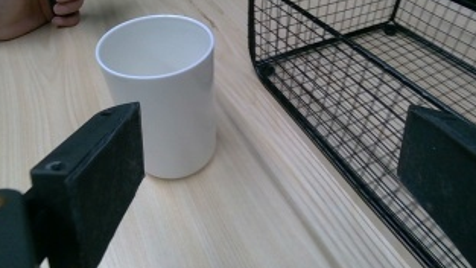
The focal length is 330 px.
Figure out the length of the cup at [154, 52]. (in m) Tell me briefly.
Roughly 0.115 m at its longest.

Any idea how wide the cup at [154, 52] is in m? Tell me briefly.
The cup at [154, 52]: about 0.062 m.

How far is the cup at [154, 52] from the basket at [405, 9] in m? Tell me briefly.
Estimated: 0.332 m.

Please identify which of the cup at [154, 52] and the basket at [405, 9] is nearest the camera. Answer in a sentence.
That's the cup.

